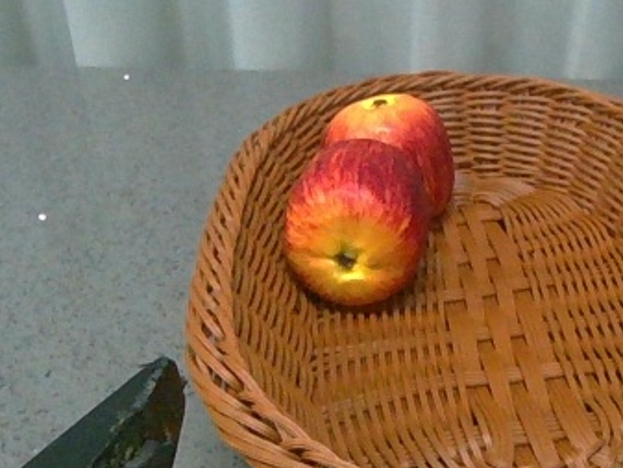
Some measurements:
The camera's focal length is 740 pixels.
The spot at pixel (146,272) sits 0.399 m from the camera.
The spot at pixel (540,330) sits 0.320 m from the camera.
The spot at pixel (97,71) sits 0.687 m from the camera.
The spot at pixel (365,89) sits 0.436 m from the camera.
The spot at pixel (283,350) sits 0.296 m from the camera.
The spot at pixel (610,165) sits 0.394 m from the camera.
